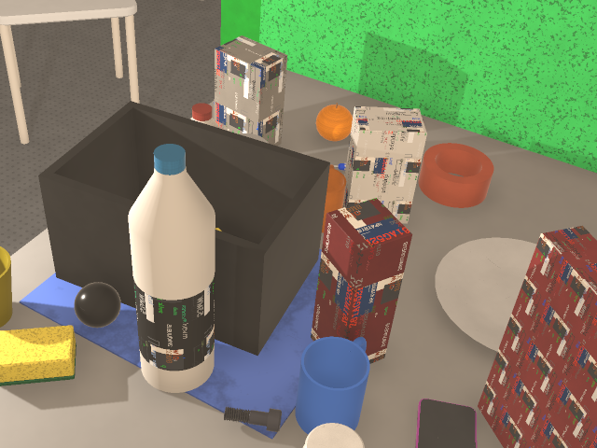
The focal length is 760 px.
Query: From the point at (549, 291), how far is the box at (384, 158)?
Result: Approximately 40.4 cm.
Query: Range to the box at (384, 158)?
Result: Approximately 109.1 cm.
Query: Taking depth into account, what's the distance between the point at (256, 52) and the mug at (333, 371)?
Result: Approximately 55.3 cm.
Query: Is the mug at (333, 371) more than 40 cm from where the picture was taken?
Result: Yes.
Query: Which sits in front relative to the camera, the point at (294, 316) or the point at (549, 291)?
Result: The point at (549, 291).
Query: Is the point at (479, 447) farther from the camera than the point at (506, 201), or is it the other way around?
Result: The point at (506, 201).
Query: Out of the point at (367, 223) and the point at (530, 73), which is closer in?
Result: The point at (367, 223).
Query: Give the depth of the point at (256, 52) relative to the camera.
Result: Approximately 120.3 cm.
